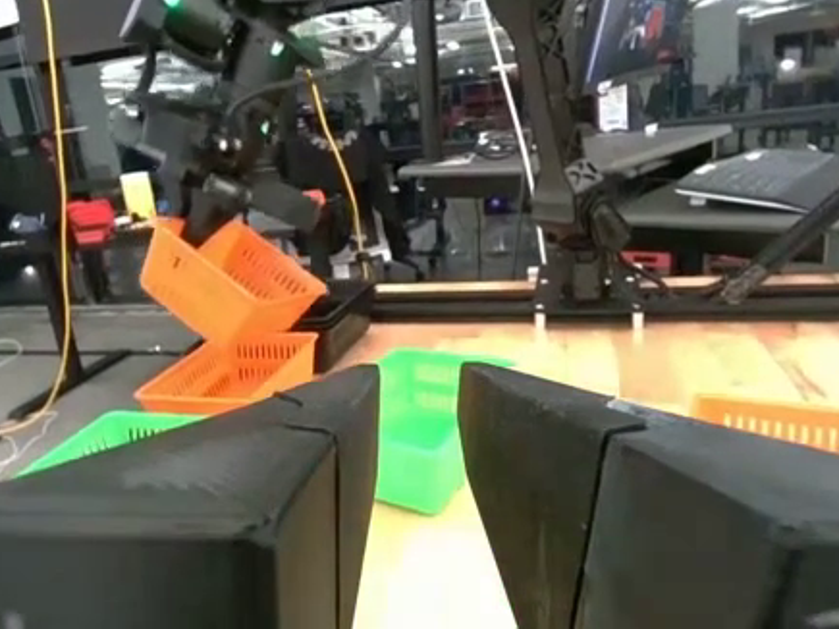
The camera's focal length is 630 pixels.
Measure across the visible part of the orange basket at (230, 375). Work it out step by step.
Actual span ≈ 15.0 cm
Edges: (144, 385), (312, 366)
Span in pixels = √((312 - 144)² + (385 - 366)²) = 169 px
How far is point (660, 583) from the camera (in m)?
0.056
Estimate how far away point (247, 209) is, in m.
0.529
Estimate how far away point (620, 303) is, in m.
0.739
